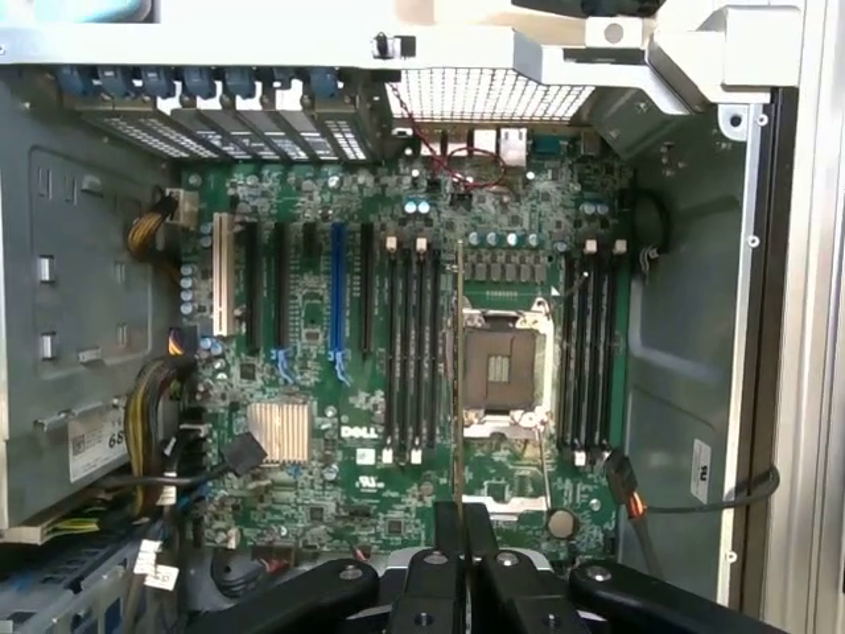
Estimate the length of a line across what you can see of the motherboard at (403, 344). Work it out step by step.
Actual span ≈ 30.8 cm
Edge pixels: (197, 341), (624, 349)
Span in the image = √((624 - 197)² + (349 - 341)²) = 427 px
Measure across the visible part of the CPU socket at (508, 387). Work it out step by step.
Actual span ≈ 9.0 cm
Edge pixels: (508, 311), (508, 436)
Span in the image = 436 - 311 = 125 px
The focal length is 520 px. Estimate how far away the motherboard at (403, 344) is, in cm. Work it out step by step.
Distance = focal length · actual span / span in the image = 520 · 30.8 / 427 = 37.5 cm
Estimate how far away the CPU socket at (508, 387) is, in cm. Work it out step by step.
Distance = focal length · actual span / span in the image = 520 · 9.0 / 125 = 37.4 cm
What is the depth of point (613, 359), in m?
0.372
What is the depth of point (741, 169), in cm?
22.5
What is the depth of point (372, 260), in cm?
37.3
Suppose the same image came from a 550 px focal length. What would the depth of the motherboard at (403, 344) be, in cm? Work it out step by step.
Distance = focal length · actual span / span in the image = 550 · 30.8 / 427 = 39.7 cm
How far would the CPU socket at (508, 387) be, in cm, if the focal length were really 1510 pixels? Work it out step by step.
Distance = focal length · actual span / span in the image = 1510 · 9.0 / 125 = 108.7 cm
